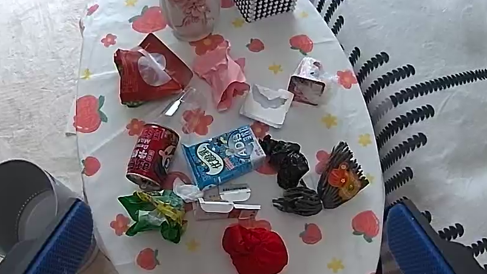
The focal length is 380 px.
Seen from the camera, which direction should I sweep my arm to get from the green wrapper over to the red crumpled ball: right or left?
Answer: right
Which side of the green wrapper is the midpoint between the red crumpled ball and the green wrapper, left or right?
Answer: right
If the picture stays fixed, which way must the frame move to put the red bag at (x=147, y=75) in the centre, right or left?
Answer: left
